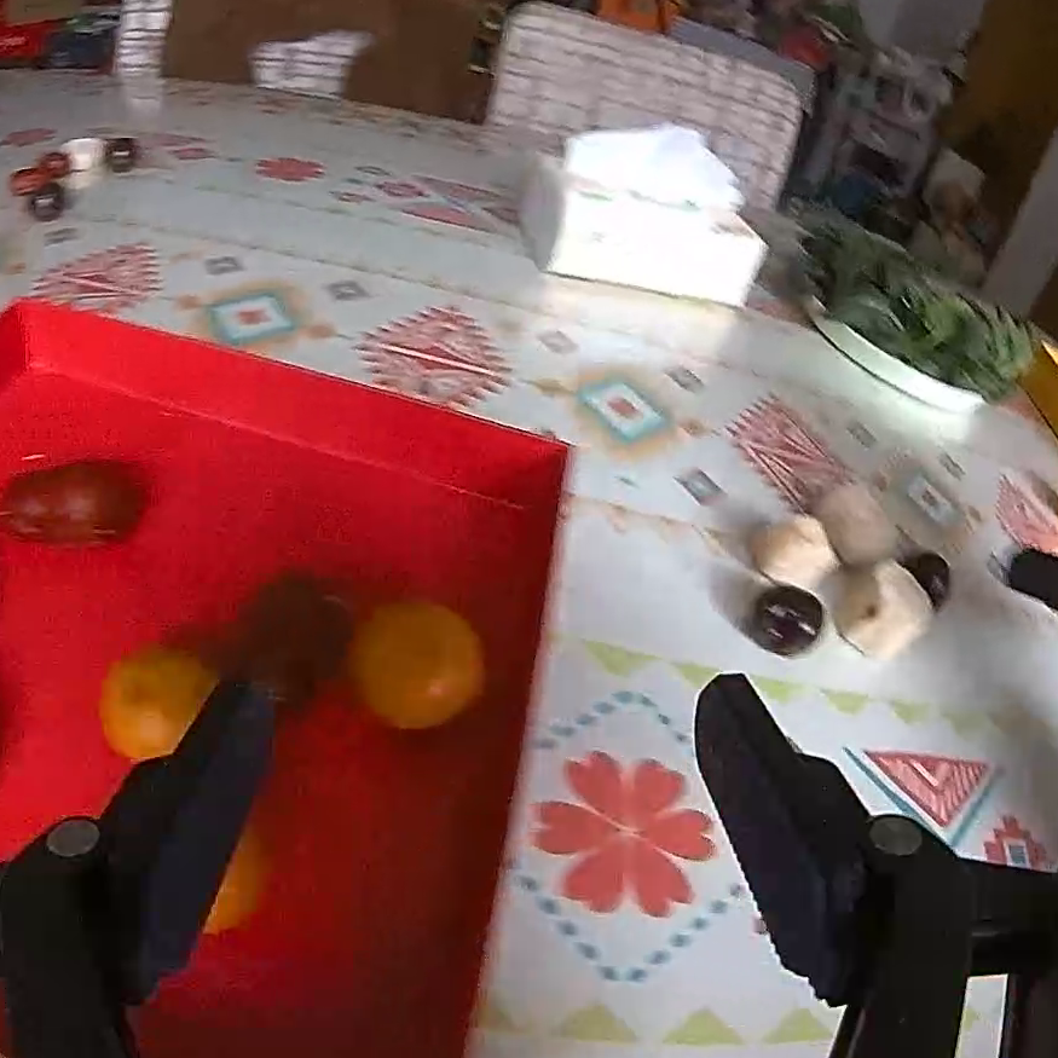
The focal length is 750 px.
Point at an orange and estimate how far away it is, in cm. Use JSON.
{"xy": [417, 653], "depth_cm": 18.7}
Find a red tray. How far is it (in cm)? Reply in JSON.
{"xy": [304, 1051], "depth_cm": 13.1}
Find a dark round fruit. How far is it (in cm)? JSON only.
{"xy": [787, 620], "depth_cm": 24.2}
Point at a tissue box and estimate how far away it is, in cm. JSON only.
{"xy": [585, 227], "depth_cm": 40.9}
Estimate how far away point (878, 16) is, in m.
3.400
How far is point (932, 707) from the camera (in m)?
0.248
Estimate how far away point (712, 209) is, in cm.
43.9
